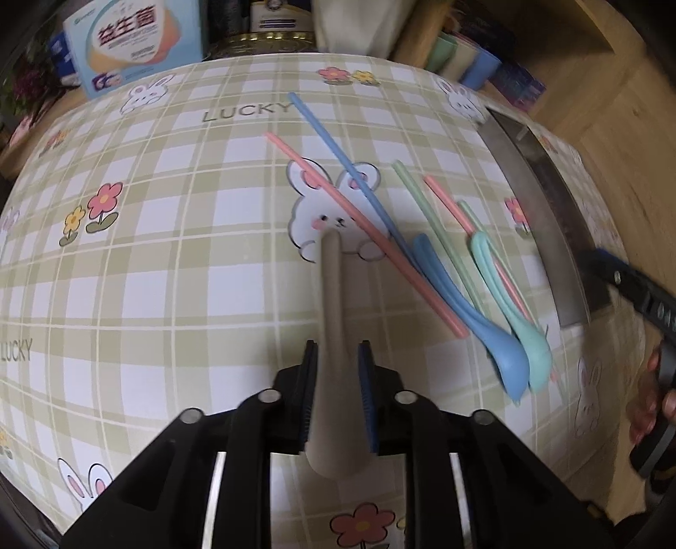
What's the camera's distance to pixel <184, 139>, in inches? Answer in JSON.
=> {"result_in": 7}
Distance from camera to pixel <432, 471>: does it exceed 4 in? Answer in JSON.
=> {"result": false}
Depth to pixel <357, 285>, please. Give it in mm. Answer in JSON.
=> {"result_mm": 165}
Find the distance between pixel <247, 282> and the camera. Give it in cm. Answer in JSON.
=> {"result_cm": 15}
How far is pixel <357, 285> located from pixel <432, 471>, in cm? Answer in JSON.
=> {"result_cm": 13}
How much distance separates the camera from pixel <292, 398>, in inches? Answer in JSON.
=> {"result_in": 3}
